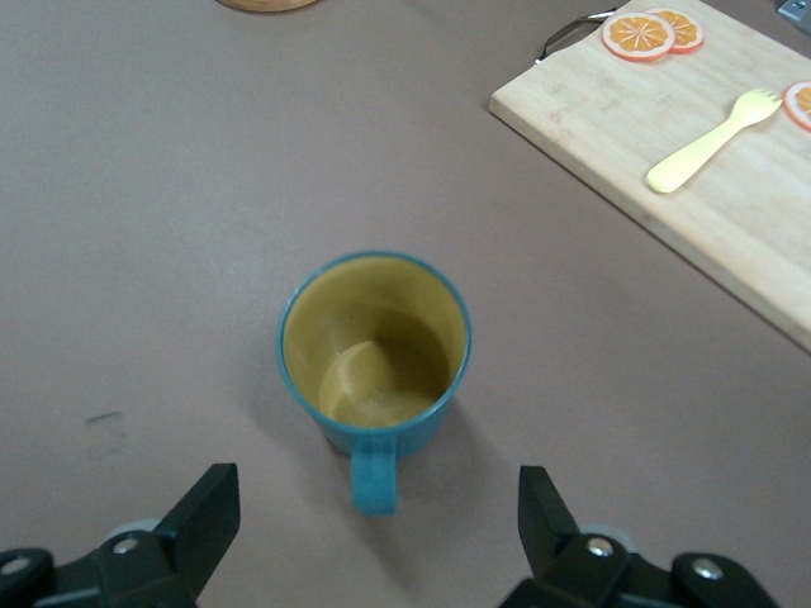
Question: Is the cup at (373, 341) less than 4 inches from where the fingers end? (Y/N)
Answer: N

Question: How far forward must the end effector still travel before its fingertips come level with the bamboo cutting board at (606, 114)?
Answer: 9.2 inches

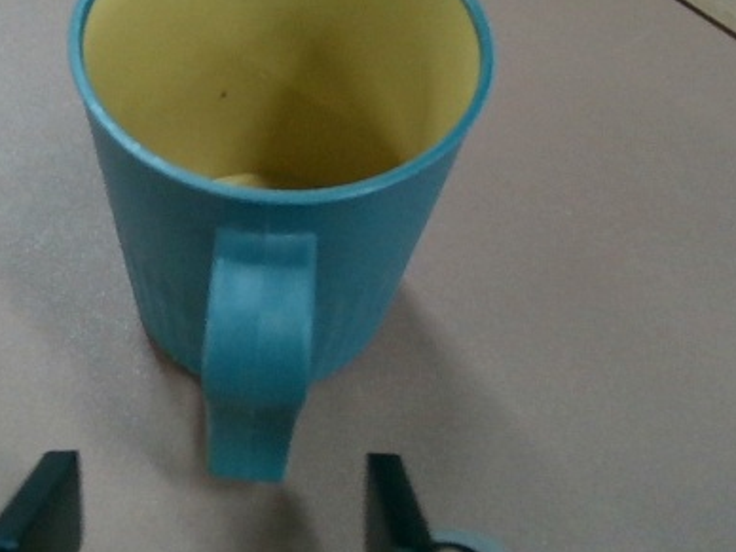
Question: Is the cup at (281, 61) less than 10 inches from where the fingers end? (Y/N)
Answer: Y

